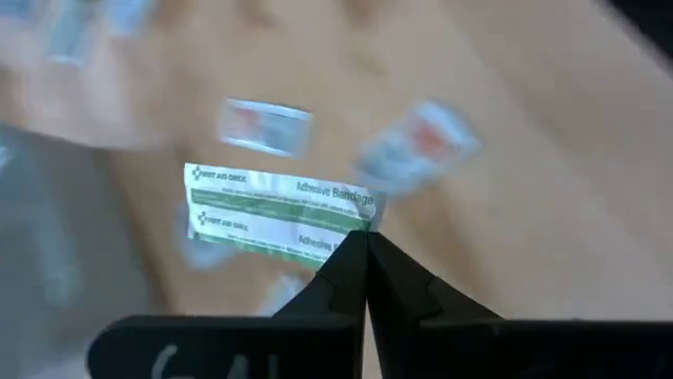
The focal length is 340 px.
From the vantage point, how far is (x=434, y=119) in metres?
0.182

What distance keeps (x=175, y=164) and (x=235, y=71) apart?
3.47 inches

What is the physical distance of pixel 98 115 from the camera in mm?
318

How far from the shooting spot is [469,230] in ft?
0.561

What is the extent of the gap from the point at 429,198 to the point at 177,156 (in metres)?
0.199

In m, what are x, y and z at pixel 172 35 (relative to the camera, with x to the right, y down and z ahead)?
(-0.138, -0.130, 0.280)

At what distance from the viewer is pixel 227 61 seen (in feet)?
0.824

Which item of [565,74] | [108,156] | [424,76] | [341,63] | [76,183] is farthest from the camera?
[108,156]

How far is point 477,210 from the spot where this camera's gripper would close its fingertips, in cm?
8.5

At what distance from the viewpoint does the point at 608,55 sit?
151 mm

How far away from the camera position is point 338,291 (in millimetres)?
67

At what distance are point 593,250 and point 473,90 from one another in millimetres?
93

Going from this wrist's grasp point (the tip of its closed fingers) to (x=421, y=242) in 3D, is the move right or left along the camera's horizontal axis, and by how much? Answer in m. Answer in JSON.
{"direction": "right", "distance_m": 0.033}

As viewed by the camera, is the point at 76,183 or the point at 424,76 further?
the point at 76,183

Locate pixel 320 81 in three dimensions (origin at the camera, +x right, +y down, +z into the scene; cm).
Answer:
(-1.2, -6.9, 21.5)

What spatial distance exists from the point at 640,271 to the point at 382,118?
137mm

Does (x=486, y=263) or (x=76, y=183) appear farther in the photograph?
(x=76, y=183)

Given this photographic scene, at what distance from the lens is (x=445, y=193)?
17.7 cm

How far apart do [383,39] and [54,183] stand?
0.291 meters

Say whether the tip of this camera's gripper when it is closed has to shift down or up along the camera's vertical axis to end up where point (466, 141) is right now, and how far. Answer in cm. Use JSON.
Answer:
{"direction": "up", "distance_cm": 4.5}

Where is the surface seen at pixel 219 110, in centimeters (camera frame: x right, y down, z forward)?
(-8.9, -6.0, 25.2)

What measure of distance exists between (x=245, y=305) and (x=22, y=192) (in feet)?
0.783

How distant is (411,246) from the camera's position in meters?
0.183

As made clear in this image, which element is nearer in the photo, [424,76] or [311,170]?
[424,76]

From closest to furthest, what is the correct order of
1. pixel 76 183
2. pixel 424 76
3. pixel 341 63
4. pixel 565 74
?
1. pixel 565 74
2. pixel 424 76
3. pixel 341 63
4. pixel 76 183

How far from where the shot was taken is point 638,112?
5.68 inches

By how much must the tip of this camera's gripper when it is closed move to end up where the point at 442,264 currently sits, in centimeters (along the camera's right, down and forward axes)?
(4.3, 1.9, 6.6)
